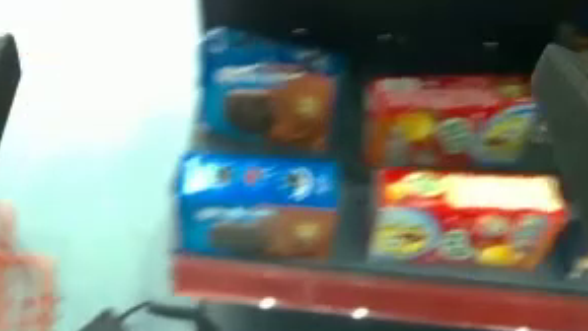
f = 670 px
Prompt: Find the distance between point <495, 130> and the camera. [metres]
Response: 0.632m

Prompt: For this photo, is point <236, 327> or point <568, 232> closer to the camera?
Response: point <568, 232>

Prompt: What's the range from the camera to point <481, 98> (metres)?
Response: 0.609m

